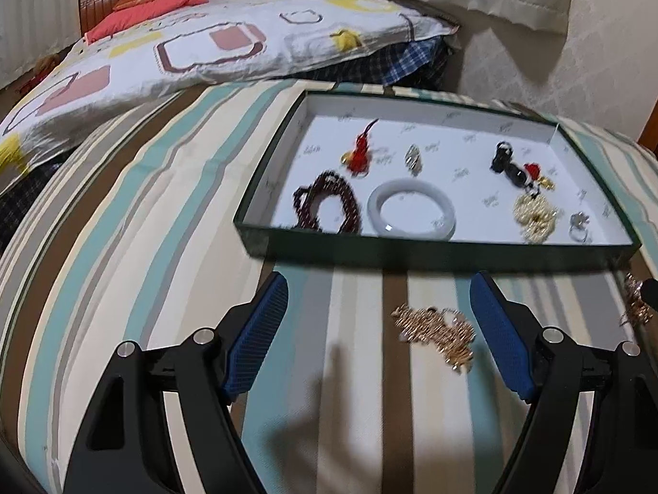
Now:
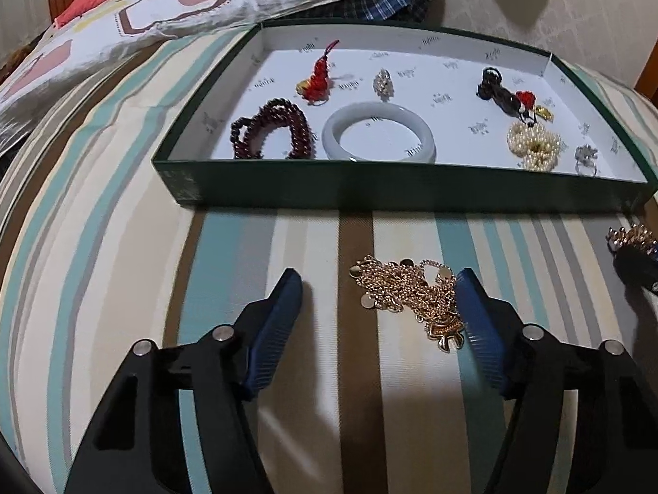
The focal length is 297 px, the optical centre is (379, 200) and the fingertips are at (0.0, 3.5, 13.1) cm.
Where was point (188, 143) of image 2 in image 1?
[256, 205]
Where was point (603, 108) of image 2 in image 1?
[598, 176]
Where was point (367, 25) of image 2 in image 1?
[398, 100]
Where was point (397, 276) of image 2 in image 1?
[425, 319]
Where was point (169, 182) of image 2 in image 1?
[245, 240]
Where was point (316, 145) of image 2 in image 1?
[361, 215]
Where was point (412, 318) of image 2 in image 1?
[435, 349]
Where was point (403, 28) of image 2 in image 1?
[429, 103]
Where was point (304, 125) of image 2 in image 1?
[352, 197]
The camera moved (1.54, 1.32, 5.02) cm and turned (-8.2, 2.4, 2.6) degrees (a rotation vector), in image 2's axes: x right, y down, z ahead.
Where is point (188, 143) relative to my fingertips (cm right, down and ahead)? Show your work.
In image 1: (256, 205)
Lens distortion: too large to triangulate
Estimated depth ~ 14.9 cm
Right of the camera ~ -11.5 cm
Down from the camera ~ -3.4 cm
Offset = (right, down, depth) - fingertips = (-11.5, -3.4, 14.9) - (0.0, 3.5, 13.1) = (-11.5, -6.9, 1.8) cm
Between the fingers? no
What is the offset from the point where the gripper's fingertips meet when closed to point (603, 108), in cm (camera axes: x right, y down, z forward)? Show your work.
In image 1: (598, 176)
Lens distortion: too large to triangulate
Estimated depth ~ 21.2 cm
Right of the camera ~ 21.3 cm
Down from the camera ~ -8.8 cm
Offset = (right, down, depth) - fingertips = (21.3, -8.8, 21.2) - (0.0, 3.5, 13.1) = (21.3, -12.3, 8.1) cm
Between the fingers? no
